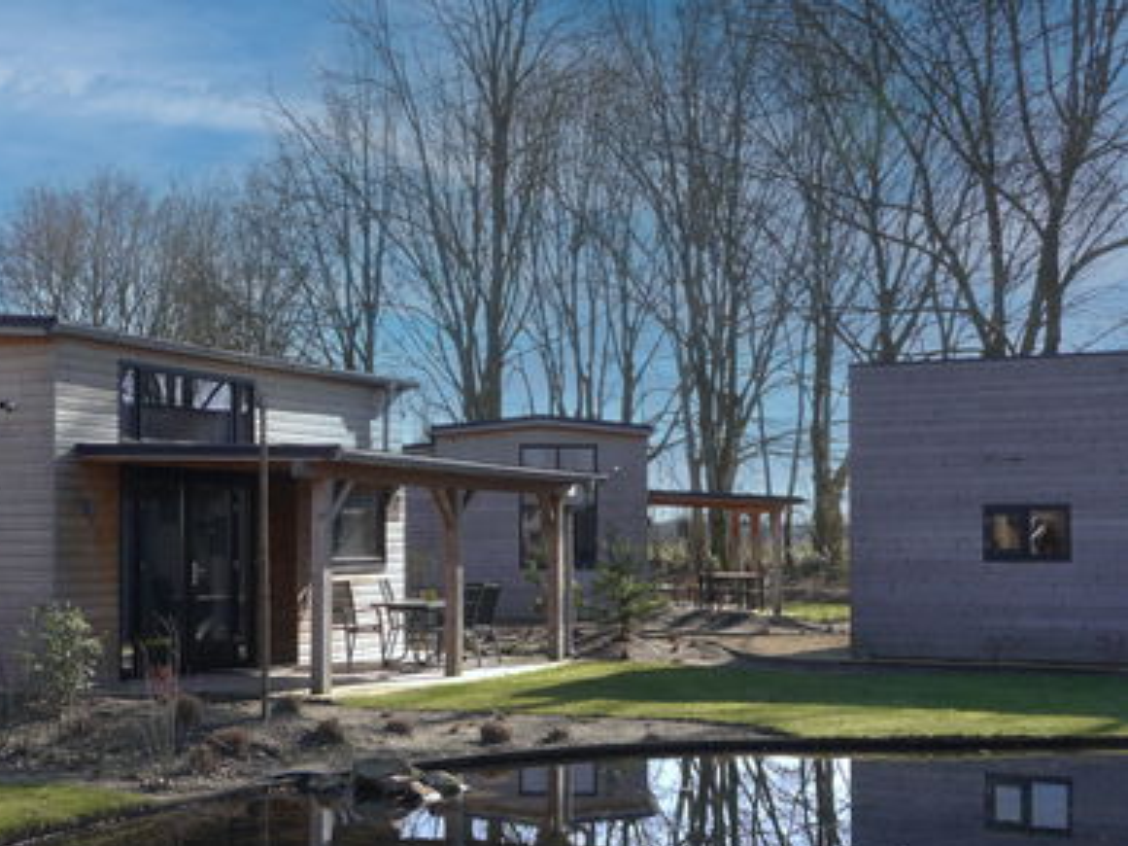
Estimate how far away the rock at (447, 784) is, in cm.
1029.7
